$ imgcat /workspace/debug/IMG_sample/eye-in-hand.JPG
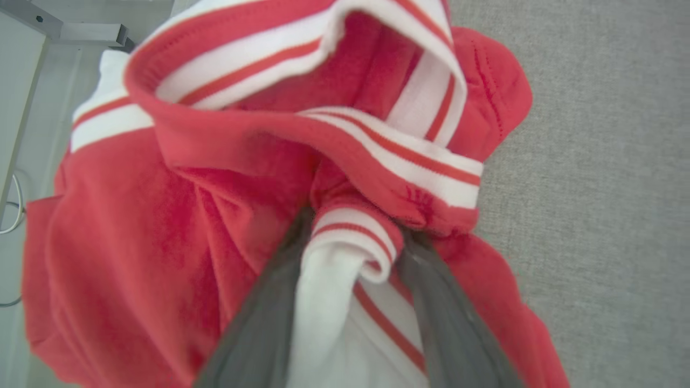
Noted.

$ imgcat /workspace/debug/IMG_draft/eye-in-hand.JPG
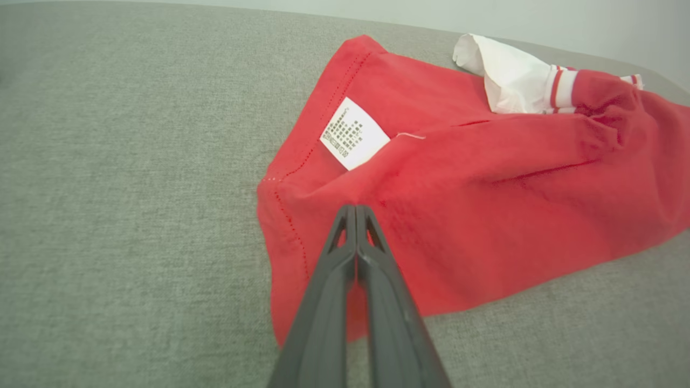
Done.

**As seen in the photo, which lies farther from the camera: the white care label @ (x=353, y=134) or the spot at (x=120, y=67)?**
the spot at (x=120, y=67)

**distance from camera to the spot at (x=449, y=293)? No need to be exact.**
0.13 metres

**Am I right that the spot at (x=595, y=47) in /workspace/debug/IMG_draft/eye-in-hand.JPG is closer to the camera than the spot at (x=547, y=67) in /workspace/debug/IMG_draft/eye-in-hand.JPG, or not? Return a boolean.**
false

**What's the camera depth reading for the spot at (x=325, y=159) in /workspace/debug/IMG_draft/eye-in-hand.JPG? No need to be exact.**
0.14 metres

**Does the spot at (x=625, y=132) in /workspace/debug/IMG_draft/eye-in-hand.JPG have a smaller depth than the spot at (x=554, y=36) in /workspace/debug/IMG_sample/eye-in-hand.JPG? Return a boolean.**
false

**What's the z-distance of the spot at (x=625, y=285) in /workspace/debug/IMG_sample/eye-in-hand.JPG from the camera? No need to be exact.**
0.11 metres

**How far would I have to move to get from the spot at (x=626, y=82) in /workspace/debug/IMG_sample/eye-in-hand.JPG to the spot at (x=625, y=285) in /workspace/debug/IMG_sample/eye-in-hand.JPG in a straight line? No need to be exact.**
0.09 metres

